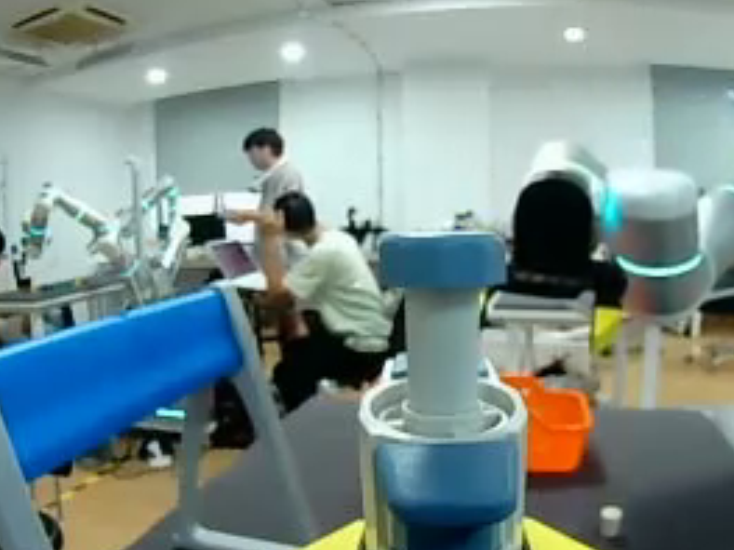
<question>Work out how far the point at [79, 205] is from the point at [48, 375]. (in meters)</question>
<answer>The segment joining the point at [79, 205] and the point at [48, 375] has a length of 2.78 metres.</answer>
<question>Work out how far the point at [584, 127] is from the point at [216, 409]. (in meters)</question>
<answer>The segment joining the point at [584, 127] and the point at [216, 409] has a length of 4.21 metres.</answer>
<question>Work out how far the point at [704, 392] is from the point at [676, 154]. (in meters)</question>
<answer>The segment joining the point at [704, 392] and the point at [676, 154] has a length of 2.78 metres.</answer>
<question>For this image, determine the depth of the point at [48, 375]. (in meters)</question>
<answer>In this image, the depth of the point at [48, 375] is roughly 0.30 metres.</answer>
